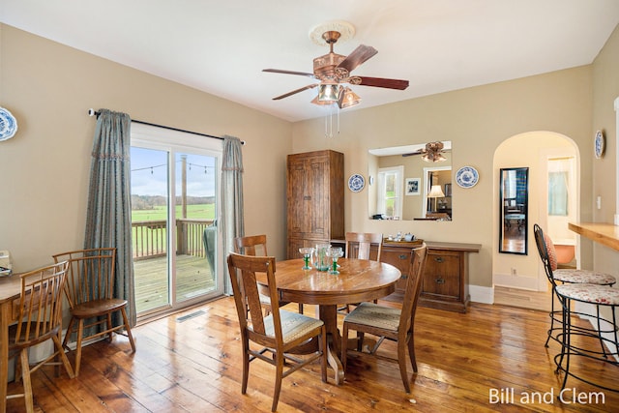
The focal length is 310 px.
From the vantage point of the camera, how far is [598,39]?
2.95m

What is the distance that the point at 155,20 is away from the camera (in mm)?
2596

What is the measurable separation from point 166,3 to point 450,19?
2.26 meters

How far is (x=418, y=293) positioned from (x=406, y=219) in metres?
2.51

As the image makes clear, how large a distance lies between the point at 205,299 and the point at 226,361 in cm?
177

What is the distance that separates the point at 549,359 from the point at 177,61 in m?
4.48

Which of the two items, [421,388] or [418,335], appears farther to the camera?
[418,335]

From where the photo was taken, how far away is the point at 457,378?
2.35 m

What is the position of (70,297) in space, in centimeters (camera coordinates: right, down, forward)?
(-210, 80, 274)

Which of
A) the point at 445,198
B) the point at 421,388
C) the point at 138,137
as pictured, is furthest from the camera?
the point at 445,198

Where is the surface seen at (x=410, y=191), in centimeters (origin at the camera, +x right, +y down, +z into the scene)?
(150, -23, 463)

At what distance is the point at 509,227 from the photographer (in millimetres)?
4836

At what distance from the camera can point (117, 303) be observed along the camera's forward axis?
2.80m

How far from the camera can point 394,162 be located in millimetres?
4789

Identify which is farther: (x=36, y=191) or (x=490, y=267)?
(x=490, y=267)

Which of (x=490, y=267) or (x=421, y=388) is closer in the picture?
(x=421, y=388)

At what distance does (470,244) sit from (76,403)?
4.31m

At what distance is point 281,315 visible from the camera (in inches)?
95.0

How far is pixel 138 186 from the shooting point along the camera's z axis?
3584 mm

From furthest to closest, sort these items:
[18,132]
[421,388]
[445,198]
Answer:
[445,198] > [18,132] > [421,388]

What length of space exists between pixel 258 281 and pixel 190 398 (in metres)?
0.91

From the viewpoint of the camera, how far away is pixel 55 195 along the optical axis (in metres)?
2.87

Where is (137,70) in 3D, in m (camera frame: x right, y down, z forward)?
(-1.90, -1.51, 3.47)
